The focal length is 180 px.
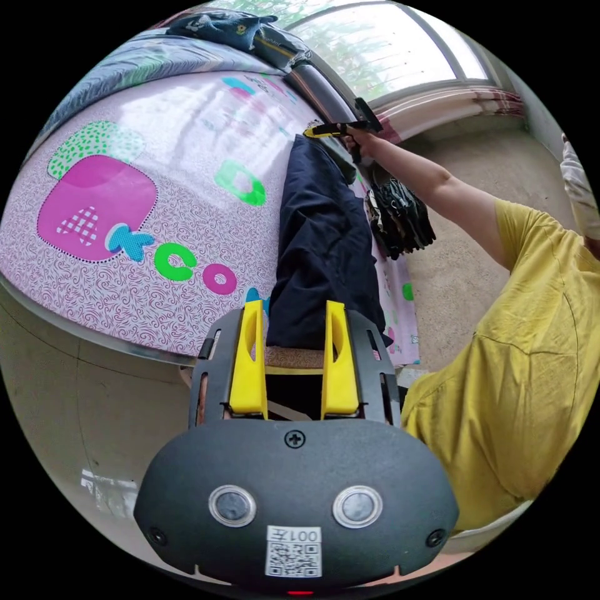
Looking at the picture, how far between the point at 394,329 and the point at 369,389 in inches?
34.35

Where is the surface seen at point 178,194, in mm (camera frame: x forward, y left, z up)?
(151, 147, 130)

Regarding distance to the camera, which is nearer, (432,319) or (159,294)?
(159,294)

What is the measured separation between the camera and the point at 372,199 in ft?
2.80

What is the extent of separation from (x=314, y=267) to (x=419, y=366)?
105.8cm

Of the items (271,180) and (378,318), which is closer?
(271,180)

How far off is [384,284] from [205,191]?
828 mm

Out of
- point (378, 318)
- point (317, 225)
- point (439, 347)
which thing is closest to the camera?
point (317, 225)

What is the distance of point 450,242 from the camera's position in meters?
0.91

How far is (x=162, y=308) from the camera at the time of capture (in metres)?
0.13

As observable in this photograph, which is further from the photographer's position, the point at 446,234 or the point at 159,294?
the point at 446,234

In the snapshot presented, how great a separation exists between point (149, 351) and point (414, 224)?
1020 millimetres

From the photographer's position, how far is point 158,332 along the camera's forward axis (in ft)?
0.41

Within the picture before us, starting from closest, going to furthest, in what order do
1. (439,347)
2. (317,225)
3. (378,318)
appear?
(317,225)
(378,318)
(439,347)

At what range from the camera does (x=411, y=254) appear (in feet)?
3.62

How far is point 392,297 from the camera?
3.057ft

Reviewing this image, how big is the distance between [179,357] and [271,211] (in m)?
0.26

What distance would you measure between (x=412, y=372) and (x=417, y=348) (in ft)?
0.50

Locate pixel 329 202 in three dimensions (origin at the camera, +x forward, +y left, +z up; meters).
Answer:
(0.336, -0.056, 0.218)

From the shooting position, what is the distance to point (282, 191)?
1.021 ft

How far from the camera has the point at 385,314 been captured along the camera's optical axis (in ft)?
2.42

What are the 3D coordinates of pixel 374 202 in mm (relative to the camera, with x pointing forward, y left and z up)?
(836, -397, 564)

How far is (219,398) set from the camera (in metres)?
0.06
